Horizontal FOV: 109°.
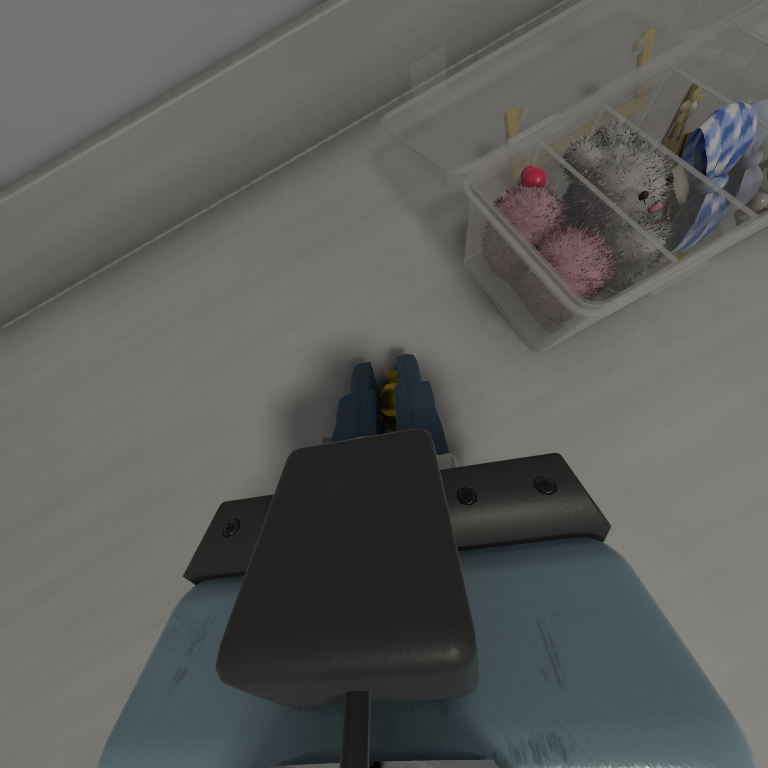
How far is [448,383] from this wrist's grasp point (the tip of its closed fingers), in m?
0.04

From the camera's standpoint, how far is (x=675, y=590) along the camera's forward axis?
0.13m

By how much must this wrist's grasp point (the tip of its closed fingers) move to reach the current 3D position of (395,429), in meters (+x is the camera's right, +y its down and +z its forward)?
(0.004, 0.029, -0.001)

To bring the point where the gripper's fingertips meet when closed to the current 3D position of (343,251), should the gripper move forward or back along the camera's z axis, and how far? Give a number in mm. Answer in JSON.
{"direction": "forward", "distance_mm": 47}

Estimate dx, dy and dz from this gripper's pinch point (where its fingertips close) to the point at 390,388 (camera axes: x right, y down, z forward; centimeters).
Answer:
(0.1, 0.6, 0.0)

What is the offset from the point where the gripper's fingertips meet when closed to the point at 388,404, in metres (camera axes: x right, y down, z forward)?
(0.000, 0.015, -0.002)

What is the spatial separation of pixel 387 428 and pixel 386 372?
0.03 metres

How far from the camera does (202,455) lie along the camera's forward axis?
0.592 feet

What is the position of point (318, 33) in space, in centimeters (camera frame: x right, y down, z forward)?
(-4.5, -23.9, 18.5)

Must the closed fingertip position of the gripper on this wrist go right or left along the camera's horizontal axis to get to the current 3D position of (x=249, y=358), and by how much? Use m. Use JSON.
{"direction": "left", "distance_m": 0.099}

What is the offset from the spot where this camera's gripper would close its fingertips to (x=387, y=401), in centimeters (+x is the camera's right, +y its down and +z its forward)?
(0.0, 1.3, -0.1)

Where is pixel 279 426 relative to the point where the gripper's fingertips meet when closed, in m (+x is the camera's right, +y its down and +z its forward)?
(-0.071, 0.031, 0.019)

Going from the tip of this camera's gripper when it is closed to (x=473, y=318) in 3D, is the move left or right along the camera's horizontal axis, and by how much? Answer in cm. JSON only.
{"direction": "right", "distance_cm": 5.5}

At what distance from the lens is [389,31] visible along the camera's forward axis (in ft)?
0.66

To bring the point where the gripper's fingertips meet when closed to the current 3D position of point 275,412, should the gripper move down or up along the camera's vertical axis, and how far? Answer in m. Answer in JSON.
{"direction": "down", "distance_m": 0.022}

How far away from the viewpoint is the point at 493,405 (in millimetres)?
160

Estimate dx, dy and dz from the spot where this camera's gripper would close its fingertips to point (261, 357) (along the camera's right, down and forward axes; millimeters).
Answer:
(-90, -16, 35)

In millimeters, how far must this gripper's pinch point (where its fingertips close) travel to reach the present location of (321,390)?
49
